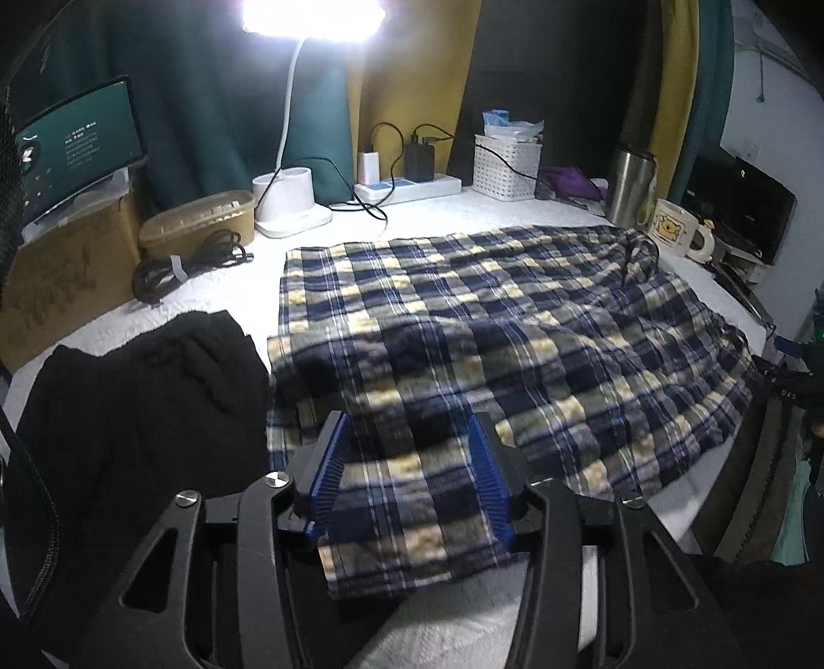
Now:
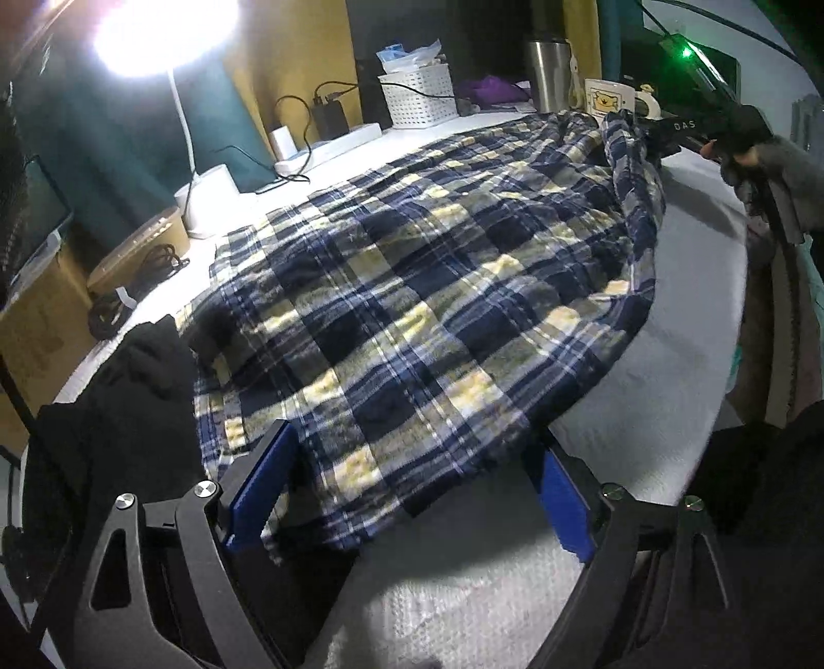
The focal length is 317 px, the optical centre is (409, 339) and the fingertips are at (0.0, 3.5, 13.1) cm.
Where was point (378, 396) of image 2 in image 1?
[455, 492]
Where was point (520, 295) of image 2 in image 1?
[576, 445]
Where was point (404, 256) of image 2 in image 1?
[499, 375]
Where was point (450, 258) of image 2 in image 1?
[533, 386]
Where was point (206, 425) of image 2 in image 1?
[280, 461]
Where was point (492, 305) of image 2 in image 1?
[555, 447]
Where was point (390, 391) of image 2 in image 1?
[466, 492]
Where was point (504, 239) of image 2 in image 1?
[577, 381]
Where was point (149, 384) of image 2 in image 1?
[207, 388]
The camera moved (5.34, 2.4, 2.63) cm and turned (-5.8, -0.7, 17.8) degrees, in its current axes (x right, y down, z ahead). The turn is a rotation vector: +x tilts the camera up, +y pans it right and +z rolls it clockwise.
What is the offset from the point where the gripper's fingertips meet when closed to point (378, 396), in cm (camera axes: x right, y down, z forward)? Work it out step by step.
In image 1: (455, 492)
Lens distortion: too large to triangulate
Depth ≈ 11.4 cm
Right of the camera = (x − centre x) × depth ÷ focal length = (378 − 409) × 11.4 ÷ 317 = -1.1 cm
Down from the camera = (y − centre y) × depth ÷ focal length = (396 − 339) × 11.4 ÷ 317 = 2.0 cm
Offset = (right, down, depth) − fingertips = (-1.1, 2.0, 11.4) − (0.0, 3.5, 13.1) = (-1.1, -1.5, -1.7) cm
If I closed now, would that point be between the fingertips? maybe
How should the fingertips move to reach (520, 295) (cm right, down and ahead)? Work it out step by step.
In image 1: (576, 445)
Lens distortion: too large to triangulate
Depth ≈ 12.0 cm
Right of the camera ≈ 4.4 cm
Down from the camera ≈ -1.8 cm
Offset = (right, down, depth) − fingertips = (4.4, -1.8, 12.0) − (0.0, 3.5, 13.1) = (4.4, -5.3, -1.1) cm
If I closed now, would that point be between the fingertips? no
